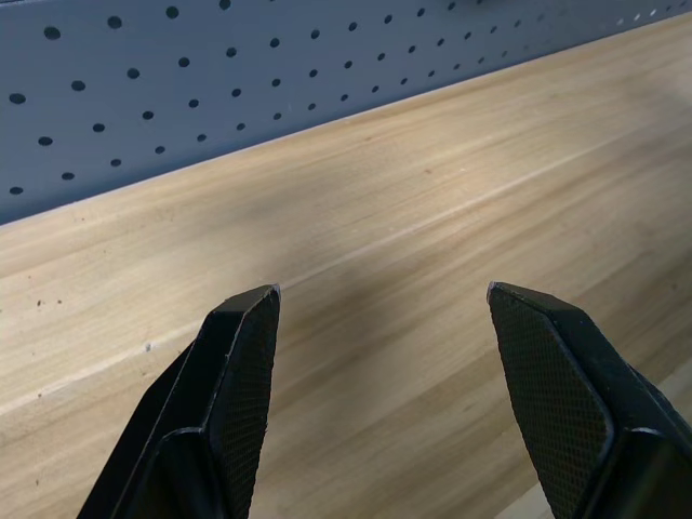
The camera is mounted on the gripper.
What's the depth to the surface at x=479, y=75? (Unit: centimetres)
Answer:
37.2
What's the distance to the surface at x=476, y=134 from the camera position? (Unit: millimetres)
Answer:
315
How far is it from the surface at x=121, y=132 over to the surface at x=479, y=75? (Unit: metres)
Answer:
0.292
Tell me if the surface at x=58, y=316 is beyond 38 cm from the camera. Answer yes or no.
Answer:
No.
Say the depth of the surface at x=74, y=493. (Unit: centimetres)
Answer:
16.9
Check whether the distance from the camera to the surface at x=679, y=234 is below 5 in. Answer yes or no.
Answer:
No.
